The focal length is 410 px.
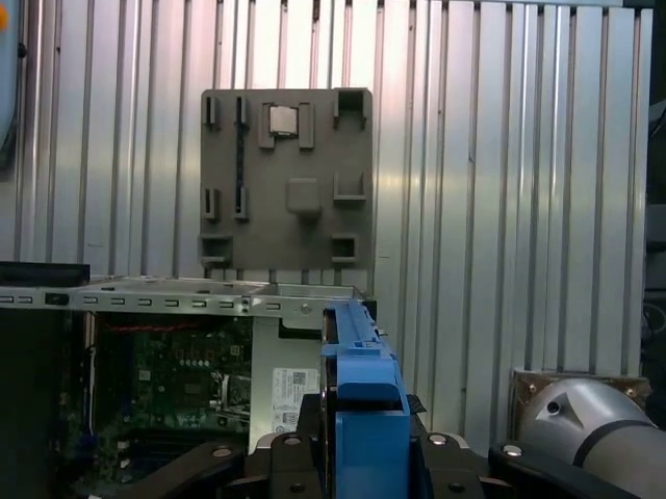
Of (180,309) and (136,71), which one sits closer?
(180,309)

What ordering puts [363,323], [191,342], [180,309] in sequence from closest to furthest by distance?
[363,323] < [180,309] < [191,342]

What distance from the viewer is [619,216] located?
19.90 inches

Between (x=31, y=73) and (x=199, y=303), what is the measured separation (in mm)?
409

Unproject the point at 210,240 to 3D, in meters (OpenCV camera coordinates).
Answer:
(-0.137, -0.017, 0.468)

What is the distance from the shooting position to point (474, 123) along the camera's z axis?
508 millimetres

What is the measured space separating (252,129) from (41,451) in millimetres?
438

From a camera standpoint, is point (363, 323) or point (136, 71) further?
point (136, 71)

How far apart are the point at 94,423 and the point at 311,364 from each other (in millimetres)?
249

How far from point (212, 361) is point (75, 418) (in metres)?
0.179

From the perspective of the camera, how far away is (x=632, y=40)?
0.508 metres

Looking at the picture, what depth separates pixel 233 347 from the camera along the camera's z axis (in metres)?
0.476

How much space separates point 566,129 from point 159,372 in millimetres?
577

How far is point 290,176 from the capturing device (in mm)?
497

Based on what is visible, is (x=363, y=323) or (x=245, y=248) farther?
(x=245, y=248)

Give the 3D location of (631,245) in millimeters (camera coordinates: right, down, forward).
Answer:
(372, -12, 505)

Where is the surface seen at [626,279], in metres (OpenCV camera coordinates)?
(0.366, 0.029, 0.505)

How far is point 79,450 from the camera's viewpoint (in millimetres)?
481

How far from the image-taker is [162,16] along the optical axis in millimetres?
507

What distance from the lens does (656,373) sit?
1.304 metres

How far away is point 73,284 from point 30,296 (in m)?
0.032

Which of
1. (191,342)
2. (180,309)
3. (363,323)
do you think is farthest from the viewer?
(191,342)

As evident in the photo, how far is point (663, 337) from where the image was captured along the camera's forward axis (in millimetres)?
1303
